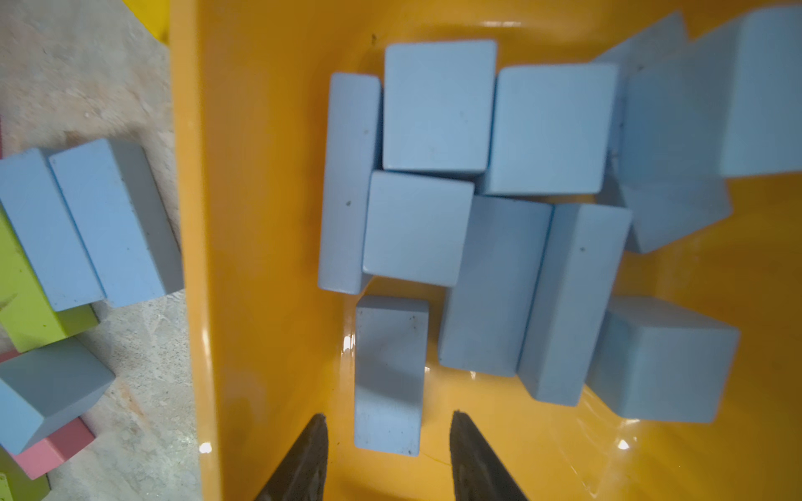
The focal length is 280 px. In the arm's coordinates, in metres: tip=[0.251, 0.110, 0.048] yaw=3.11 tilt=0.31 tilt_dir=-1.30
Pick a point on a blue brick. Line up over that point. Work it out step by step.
Blue brick: pixel (389, 372)
Where the gripper would land: (396, 392)
Gap right in the image ≈ -0.003 m
Gap up in the image ≈ 0.007 m
Image right, in the arm's axes = (cos(yaw), sin(yaw)) = (cos(3.11), sin(3.11)) = (-1.000, 0.032)
Image up, in the arm's axes = (-sin(yaw), cos(yaw)) = (-0.032, -1.000)
Move = gap right * image right + gap up * image up = -0.003 * (-1.000, 0.032) + 0.007 * (-0.032, -1.000) = (0.003, -0.007) m
Goal = tip + move = (0.251, 0.110) + (0.003, -0.007) = (0.254, 0.103) m
Length of the move = sqrt(0.003^2 + (-0.007)^2) = 0.008 m
Already lined up (within 0.02 m)? 0.008 < 0.02, so yes
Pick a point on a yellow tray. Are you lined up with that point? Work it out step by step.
Yellow tray: pixel (268, 218)
Where the gripper would land: (396, 392)
Gap right in the image ≈ -0.033 m
Gap up in the image ≈ 0.064 m
Image right, in the arm's axes = (cos(yaw), sin(yaw)) = (cos(3.11), sin(3.11)) = (-1.000, 0.032)
Image up, in the arm's axes = (-sin(yaw), cos(yaw)) = (-0.032, -1.000)
Move = gap right * image right + gap up * image up = -0.033 * (-1.000, 0.032) + 0.064 * (-0.032, -1.000) = (0.031, -0.065) m
Goal = tip + move = (0.251, 0.110) + (0.031, -0.065) = (0.282, 0.045) m
Length of the move = sqrt(0.031^2 + (-0.065)^2) = 0.072 m
Lined up (within 0.02 m)? 0.072 >= 0.02, so no
